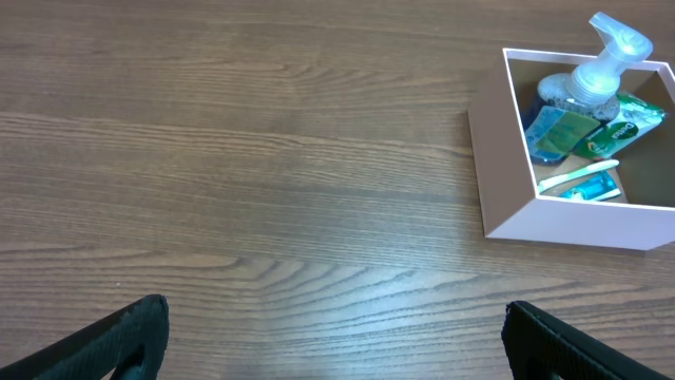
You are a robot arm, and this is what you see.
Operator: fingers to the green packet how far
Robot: approx 43.2 cm
